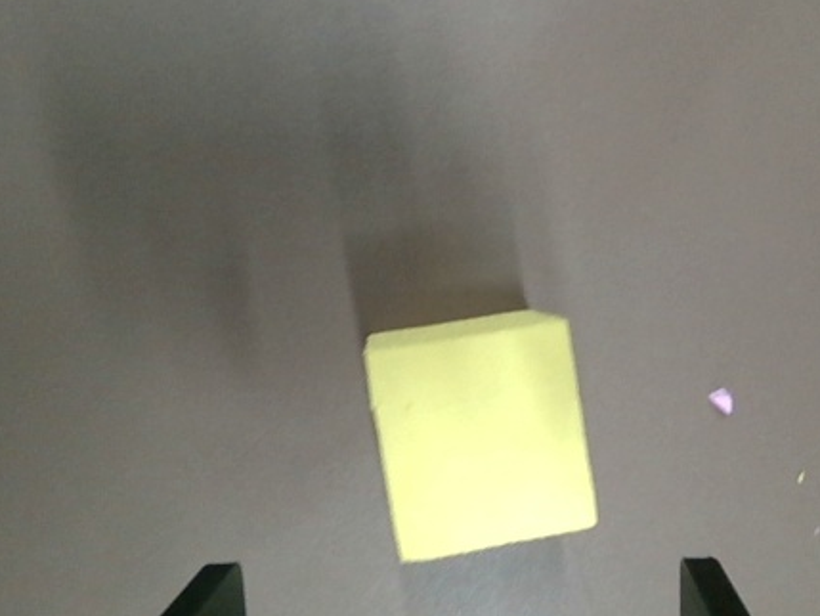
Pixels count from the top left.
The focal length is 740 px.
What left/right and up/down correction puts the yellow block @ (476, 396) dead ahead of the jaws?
0.1 cm right and 2.5 cm up should do it.
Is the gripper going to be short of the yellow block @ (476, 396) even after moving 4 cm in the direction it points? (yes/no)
yes
